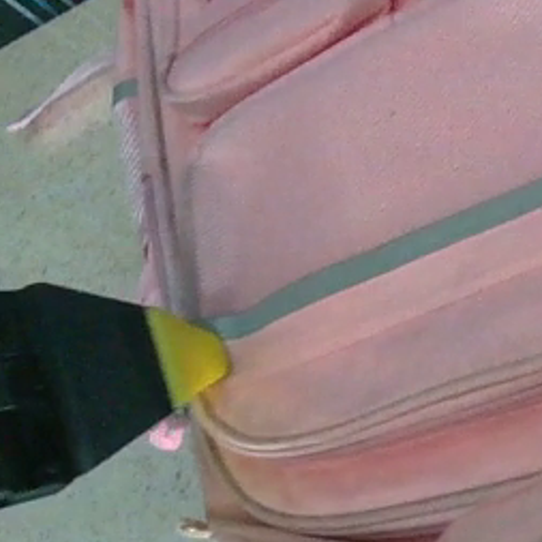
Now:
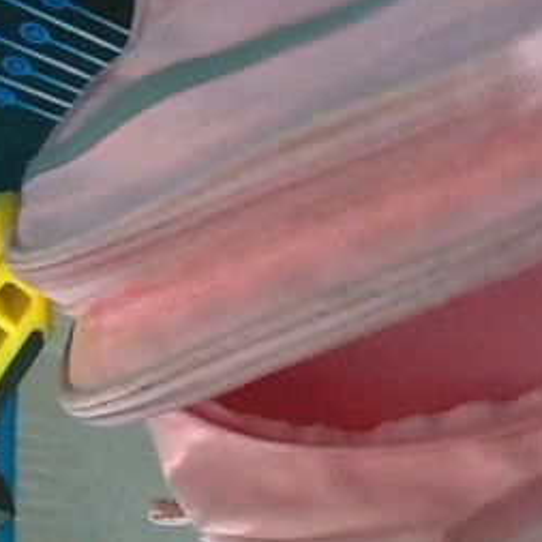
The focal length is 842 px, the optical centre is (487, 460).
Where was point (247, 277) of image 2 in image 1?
moved
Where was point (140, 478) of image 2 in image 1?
out of view
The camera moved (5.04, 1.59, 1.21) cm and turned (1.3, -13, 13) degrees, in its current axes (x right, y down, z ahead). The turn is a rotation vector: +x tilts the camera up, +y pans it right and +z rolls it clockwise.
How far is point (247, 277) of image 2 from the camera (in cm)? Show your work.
Match in image 1: it moved, so can't triangulate
Estimated depth ≈ 21.0 cm
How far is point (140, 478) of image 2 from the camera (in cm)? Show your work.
Match in image 1: out of view, so can't triangulate
Estimated depth ≈ 56.8 cm
